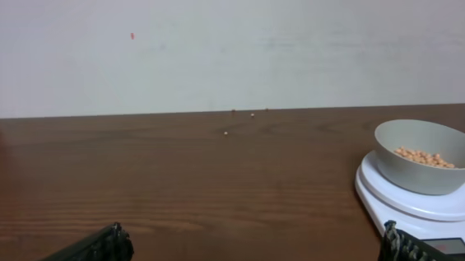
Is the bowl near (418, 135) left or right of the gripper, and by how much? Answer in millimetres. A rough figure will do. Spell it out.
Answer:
Two hundred twenty millimetres to the right.
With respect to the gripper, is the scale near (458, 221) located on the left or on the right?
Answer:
Right.
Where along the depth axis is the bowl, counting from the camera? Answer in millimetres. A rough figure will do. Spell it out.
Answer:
Three hundred sixty-three millimetres.
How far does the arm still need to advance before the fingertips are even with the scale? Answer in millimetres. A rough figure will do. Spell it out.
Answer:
One hundred fifty-two millimetres.
